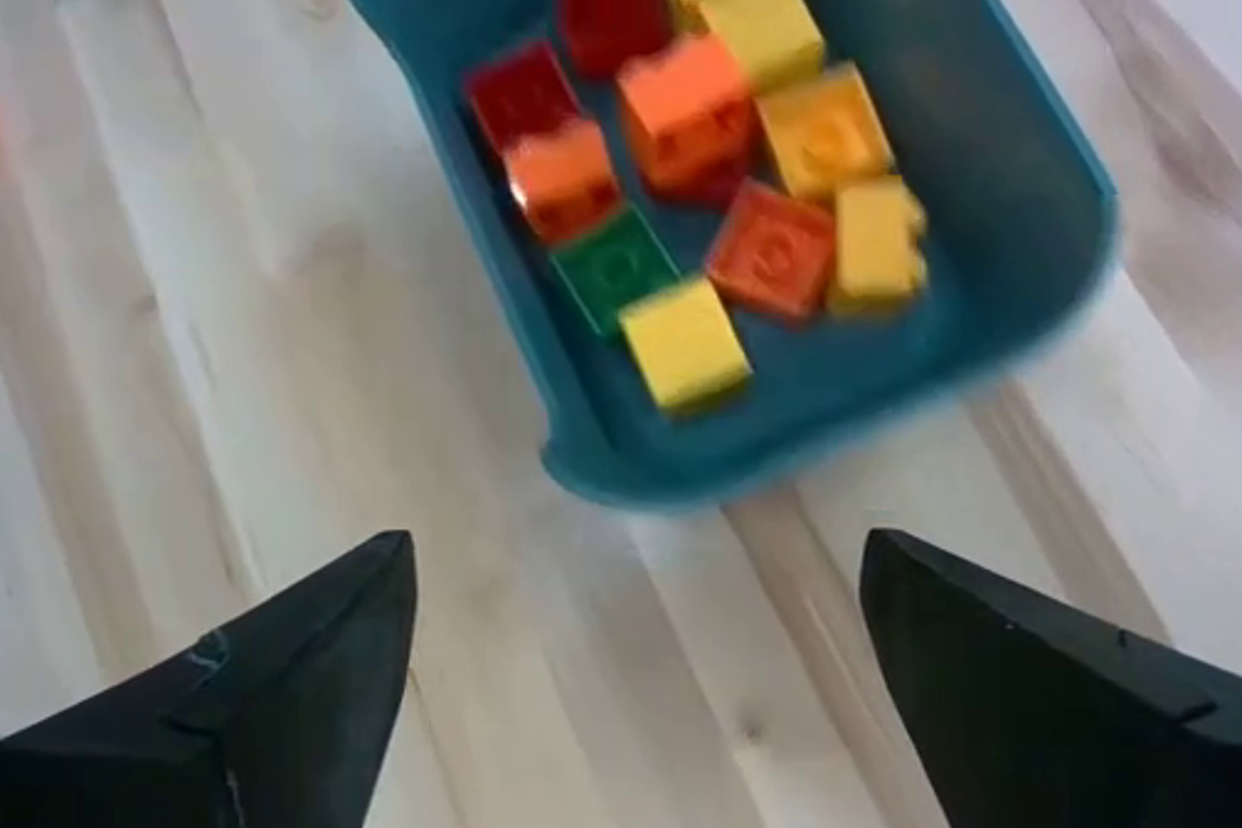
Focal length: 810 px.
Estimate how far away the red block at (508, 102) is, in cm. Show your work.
Physical size ≈ 3.3 cm
Opposite edges: (476, 119), (562, 76)
Size in pixels = sqrt((562 - 476)^2 + (119 - 76)^2) = 96 px
Distance from the camera = focal length * physical size / size in pixels = 810 * 3.3 / 96 = 27.8 cm
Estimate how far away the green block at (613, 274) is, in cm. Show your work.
Physical size ≈ 3.3 cm
Opposite edges: (574, 299), (660, 247)
Size in pixels = sqrt((660 - 574)^2 + (299 - 247)^2) = 100 px
Distance from the camera = focal length * physical size / size in pixels = 810 * 3.3 / 100 = 26.7 cm
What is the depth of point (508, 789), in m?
0.26
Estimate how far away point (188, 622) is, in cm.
29.6
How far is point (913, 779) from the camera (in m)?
0.24
